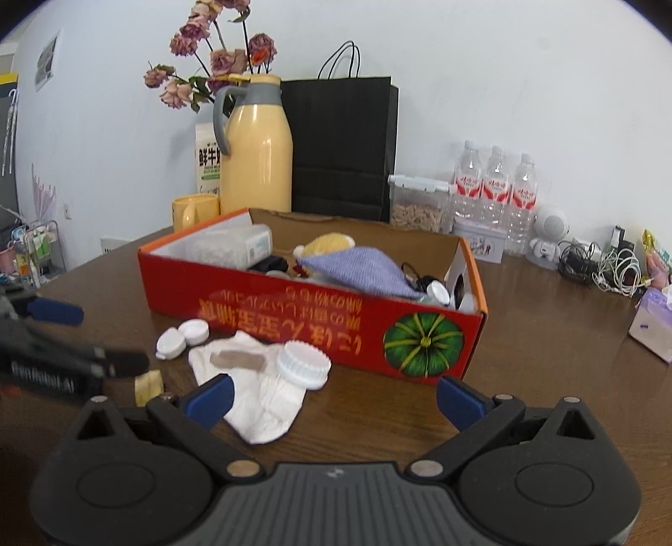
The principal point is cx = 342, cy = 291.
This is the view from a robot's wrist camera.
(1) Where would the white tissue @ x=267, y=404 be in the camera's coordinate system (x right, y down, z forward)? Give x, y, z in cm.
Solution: [-4.6, 6.7, 19.4]
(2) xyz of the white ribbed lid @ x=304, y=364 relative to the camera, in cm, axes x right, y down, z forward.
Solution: [-2.2, 4.3, 21.3]
